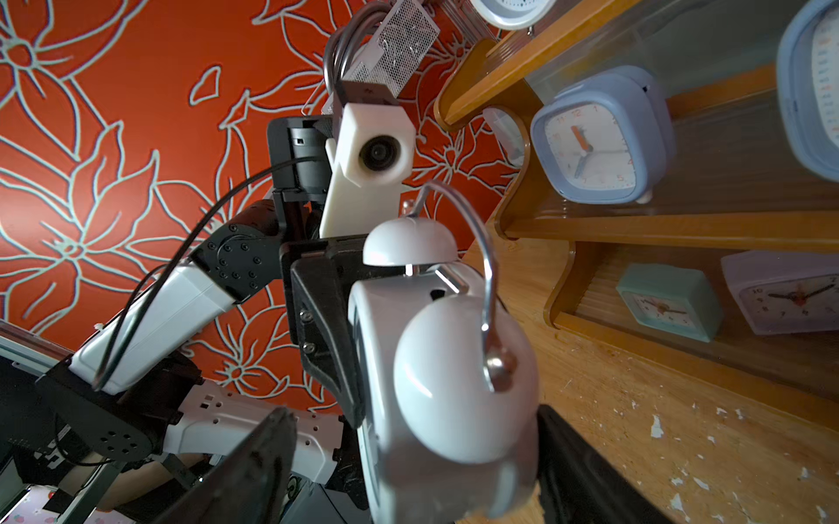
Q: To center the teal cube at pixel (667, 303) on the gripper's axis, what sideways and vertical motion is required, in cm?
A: 22.5 right, 6.3 down
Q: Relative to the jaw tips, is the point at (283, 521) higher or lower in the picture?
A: lower
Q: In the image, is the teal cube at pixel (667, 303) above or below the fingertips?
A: above
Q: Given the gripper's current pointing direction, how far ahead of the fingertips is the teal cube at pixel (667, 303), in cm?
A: 15.3
